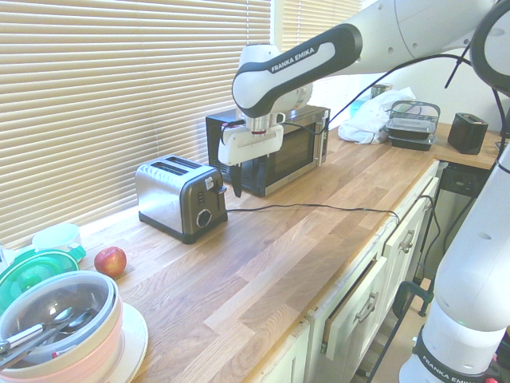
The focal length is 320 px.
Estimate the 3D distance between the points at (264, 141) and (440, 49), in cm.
42.4
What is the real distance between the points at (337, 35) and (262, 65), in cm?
13.9
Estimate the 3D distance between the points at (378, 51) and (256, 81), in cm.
20.2
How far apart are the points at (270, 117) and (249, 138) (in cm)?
6.9
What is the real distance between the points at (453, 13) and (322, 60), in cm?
17.4
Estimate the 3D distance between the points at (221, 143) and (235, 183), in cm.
11.7
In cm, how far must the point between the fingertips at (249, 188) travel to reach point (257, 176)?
4.6
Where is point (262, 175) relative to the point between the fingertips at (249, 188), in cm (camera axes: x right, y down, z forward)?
3.6, -3.4, 1.0
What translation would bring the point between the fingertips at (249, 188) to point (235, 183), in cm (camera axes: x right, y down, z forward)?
-3.2, -1.3, -5.0
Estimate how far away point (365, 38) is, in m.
0.470
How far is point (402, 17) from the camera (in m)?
0.439
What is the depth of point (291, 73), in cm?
53.2
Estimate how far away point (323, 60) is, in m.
0.496
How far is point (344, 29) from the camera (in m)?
0.471
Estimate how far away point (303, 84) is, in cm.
53.4
